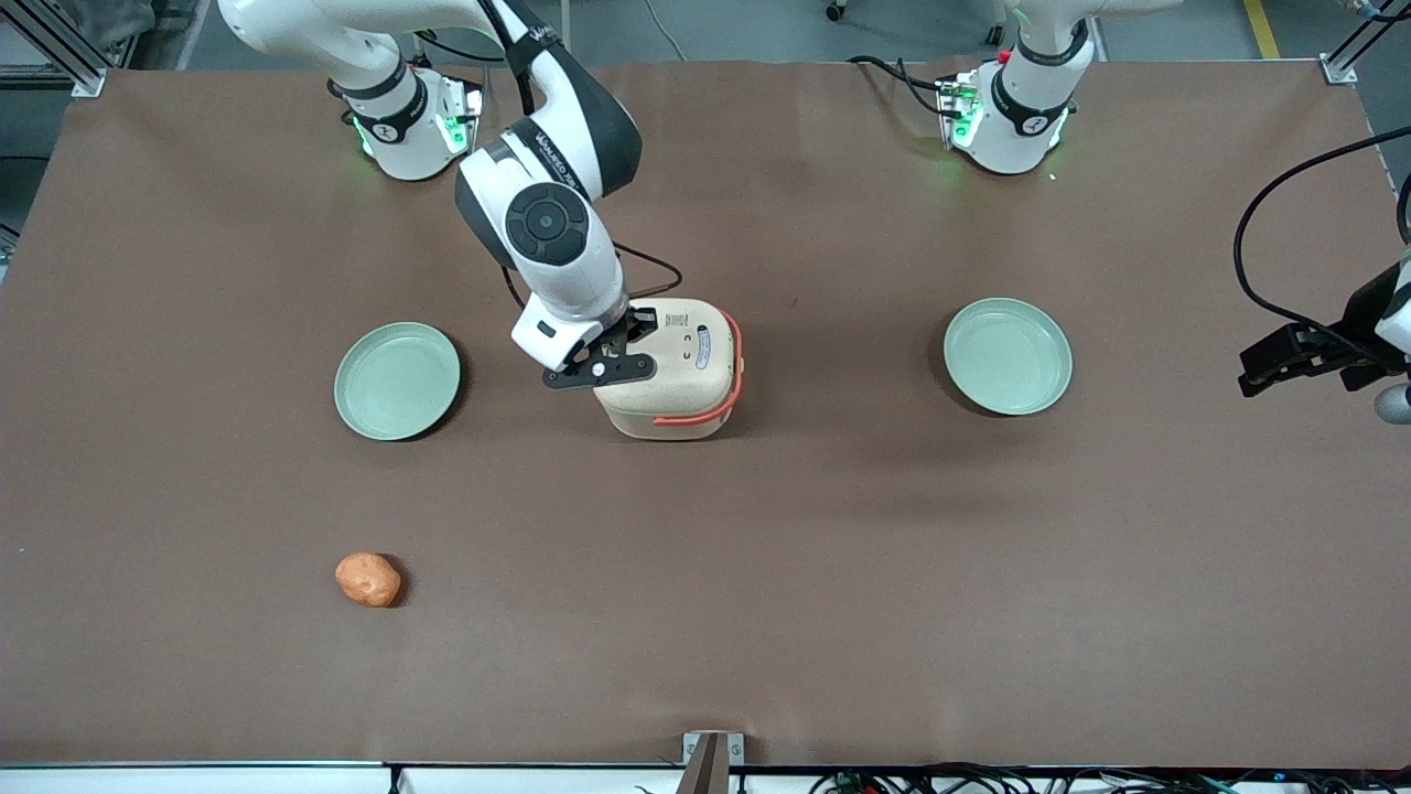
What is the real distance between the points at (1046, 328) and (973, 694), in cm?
57.1
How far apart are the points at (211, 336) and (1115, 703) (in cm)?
147.0
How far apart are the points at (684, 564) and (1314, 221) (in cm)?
121.1
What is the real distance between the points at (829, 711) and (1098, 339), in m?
0.718
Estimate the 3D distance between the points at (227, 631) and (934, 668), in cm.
99.4
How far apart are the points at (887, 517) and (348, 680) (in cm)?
79.2
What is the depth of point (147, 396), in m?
1.167
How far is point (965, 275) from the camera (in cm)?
121.0
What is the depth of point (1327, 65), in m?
1.357
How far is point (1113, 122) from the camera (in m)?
1.317
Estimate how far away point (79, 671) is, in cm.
101.2
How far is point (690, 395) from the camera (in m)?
0.944
